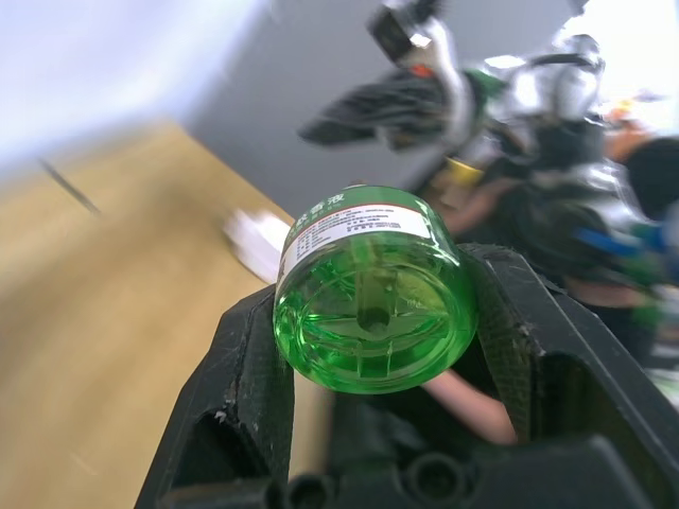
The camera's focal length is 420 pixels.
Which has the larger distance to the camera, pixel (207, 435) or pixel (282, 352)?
pixel (282, 352)
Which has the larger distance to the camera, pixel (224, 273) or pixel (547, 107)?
pixel (224, 273)
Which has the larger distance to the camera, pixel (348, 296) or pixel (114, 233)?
pixel (114, 233)
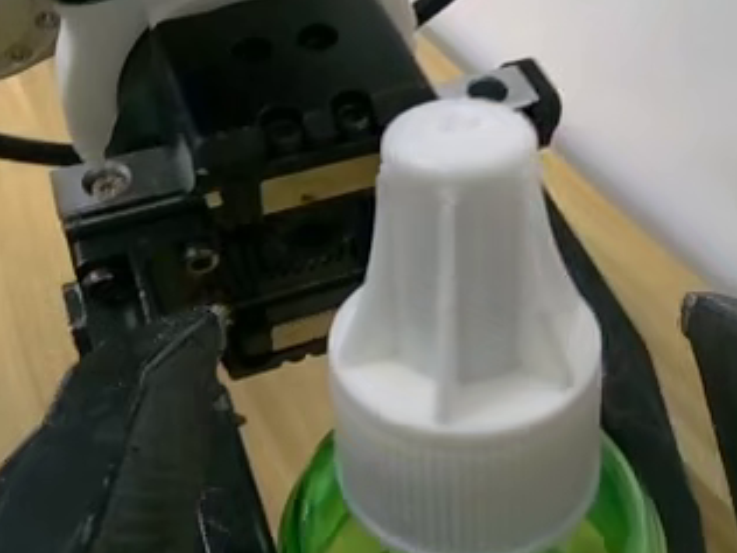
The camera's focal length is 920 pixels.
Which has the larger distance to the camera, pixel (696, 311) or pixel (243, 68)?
pixel (243, 68)
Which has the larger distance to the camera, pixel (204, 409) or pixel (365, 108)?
pixel (365, 108)
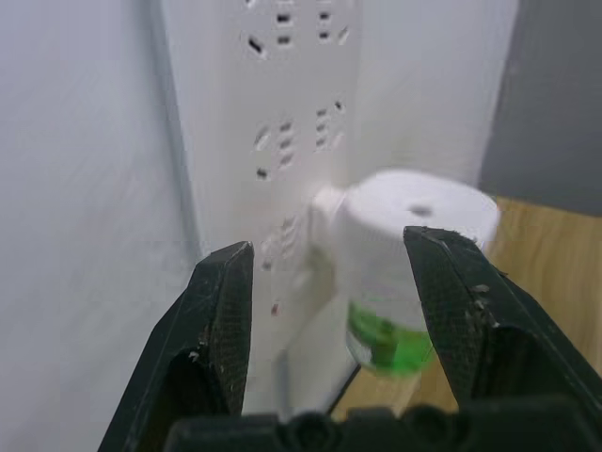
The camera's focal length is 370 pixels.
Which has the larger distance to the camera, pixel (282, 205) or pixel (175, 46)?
pixel (282, 205)
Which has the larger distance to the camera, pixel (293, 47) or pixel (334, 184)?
pixel (334, 184)
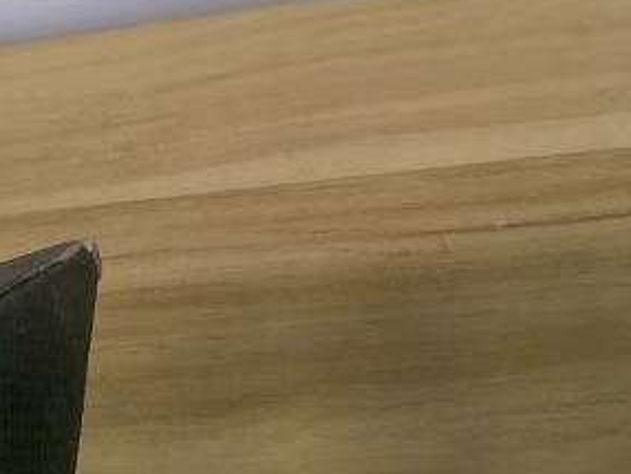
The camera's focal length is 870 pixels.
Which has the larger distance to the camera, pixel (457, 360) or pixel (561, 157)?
pixel (561, 157)
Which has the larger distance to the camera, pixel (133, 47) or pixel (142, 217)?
pixel (133, 47)
